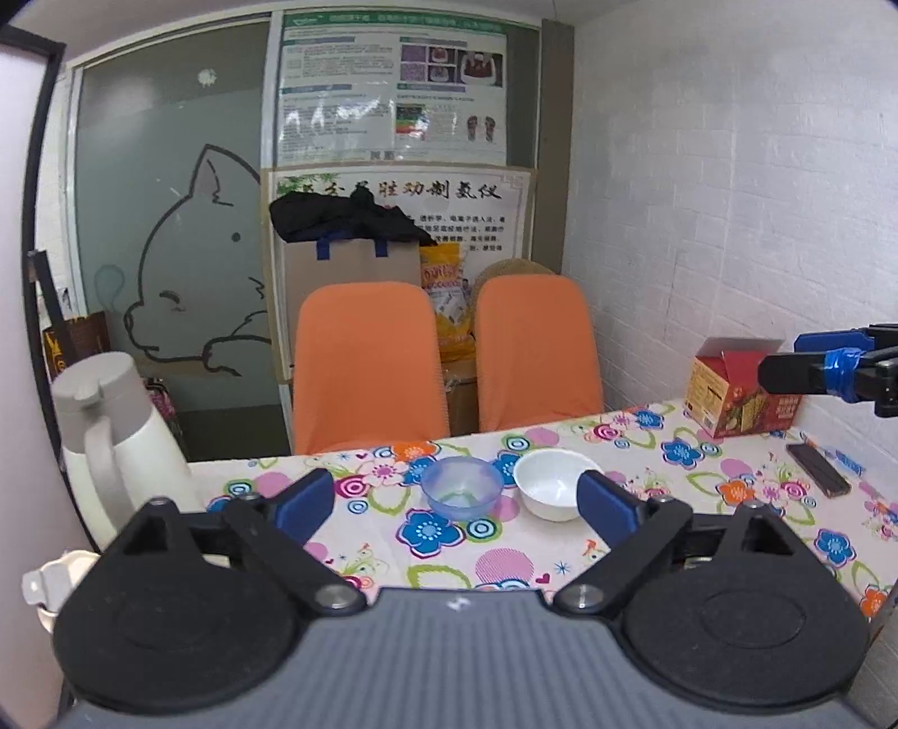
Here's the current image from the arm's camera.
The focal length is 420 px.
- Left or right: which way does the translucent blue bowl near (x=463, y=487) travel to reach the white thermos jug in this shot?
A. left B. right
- A
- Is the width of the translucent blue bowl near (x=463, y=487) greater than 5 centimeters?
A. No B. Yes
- B
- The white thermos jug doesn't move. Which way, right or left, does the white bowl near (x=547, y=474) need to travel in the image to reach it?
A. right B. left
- B
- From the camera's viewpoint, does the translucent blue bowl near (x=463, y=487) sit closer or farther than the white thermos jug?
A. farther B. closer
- A
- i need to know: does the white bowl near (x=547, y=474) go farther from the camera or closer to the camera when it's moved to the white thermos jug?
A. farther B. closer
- B
